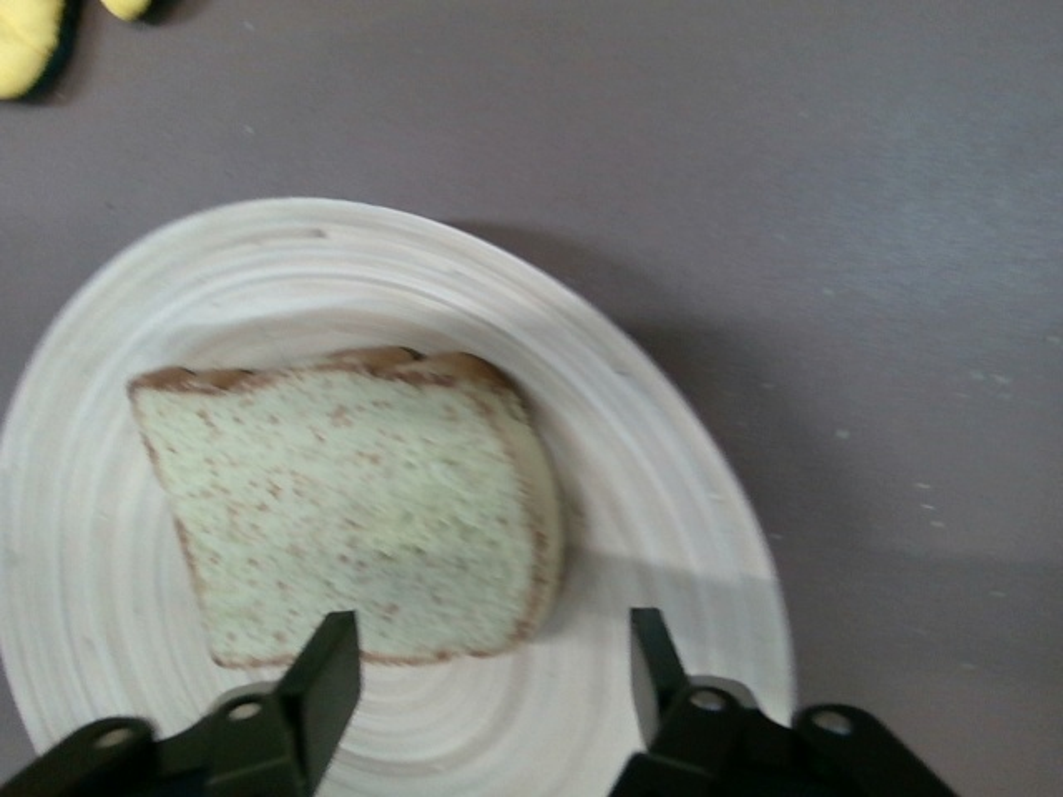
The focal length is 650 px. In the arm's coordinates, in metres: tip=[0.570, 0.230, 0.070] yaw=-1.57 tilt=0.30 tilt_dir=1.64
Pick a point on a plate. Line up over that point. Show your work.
Plate: pixel (263, 283)
Where the gripper would land: (537, 575)
Offset right in the picture ≈ -0.099 m
Offset up in the picture ≈ 0.092 m
Picture right, in the arm's axes = (cos(yaw), sin(yaw)) = (cos(-1.57), sin(-1.57)) = (0.001, -1.000)
Picture up, in the arm's axes = (-sin(yaw), cos(yaw)) = (1.000, 0.001)
Move = offset right · picture right + offset up · picture up = -0.099 · (0.001, -1.000) + 0.092 · (1.000, 0.001) = (0.092, 0.099) m
New position = tip + move = (0.570, 0.230) + (0.092, 0.099) = (0.662, 0.329) m
Length of the move = √(0.092² + 0.099²) = 0.135 m
Lined up to begin with (within 0.02 m)? 0.135 ≥ 0.02, so no
